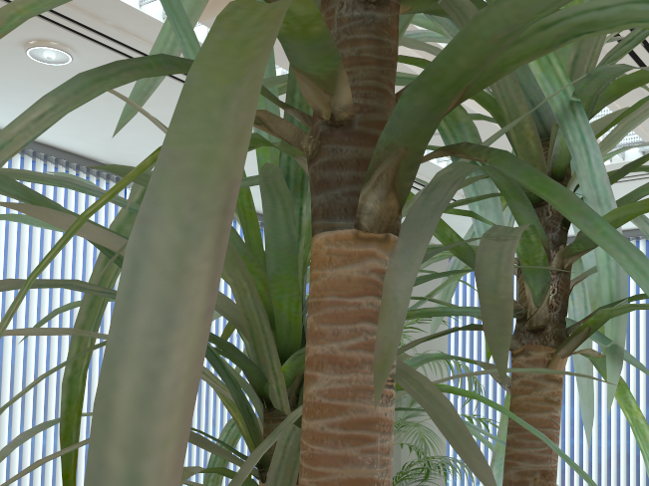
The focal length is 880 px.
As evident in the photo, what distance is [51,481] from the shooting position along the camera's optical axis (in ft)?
18.0

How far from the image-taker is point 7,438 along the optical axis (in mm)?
5314

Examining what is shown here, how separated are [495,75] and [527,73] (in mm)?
187

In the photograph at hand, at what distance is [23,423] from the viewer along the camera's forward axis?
5.41 metres

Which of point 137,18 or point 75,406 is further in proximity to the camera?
point 137,18

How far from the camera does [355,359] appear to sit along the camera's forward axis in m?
0.43

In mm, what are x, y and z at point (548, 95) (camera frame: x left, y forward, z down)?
(-150, 604, -98)

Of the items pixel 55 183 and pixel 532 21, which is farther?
pixel 55 183

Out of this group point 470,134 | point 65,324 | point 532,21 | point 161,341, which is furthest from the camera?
point 65,324

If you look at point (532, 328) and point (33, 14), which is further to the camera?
point (33, 14)

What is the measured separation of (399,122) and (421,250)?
71 mm

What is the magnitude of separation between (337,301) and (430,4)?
209mm

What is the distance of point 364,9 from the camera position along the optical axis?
1.52ft

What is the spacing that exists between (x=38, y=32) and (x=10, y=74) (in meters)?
0.57

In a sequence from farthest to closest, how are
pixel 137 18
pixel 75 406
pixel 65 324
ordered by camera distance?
pixel 65 324 → pixel 137 18 → pixel 75 406

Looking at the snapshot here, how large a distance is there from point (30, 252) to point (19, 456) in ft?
4.18

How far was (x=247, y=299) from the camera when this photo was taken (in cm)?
56

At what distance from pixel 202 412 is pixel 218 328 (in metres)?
0.67

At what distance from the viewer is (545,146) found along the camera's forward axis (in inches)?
25.8

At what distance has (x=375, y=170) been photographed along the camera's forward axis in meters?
0.42

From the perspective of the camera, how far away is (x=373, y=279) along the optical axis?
44cm

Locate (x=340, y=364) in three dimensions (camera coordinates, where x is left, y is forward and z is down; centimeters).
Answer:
(-1, 43, 6)

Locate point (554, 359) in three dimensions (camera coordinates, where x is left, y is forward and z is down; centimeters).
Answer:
(-16, 60, 8)
